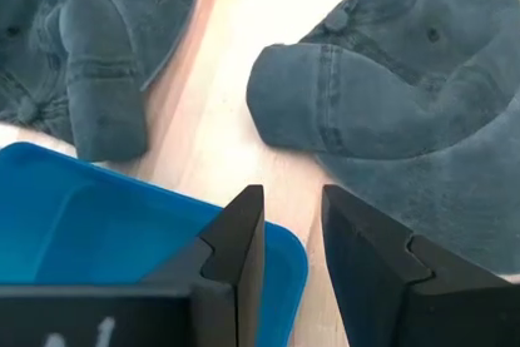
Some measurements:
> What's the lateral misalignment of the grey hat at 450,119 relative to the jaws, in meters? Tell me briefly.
My estimate is 0.094 m to the right.
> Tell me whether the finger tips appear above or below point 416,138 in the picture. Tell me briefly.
In the picture, the finger tips are below point 416,138.
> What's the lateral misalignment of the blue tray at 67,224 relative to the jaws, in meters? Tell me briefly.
My estimate is 0.143 m to the left.
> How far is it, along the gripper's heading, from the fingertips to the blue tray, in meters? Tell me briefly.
Roughly 0.144 m ahead of the tips.
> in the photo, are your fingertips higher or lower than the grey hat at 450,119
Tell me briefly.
In the photo, the fingertips appear lower than the grey hat at 450,119.
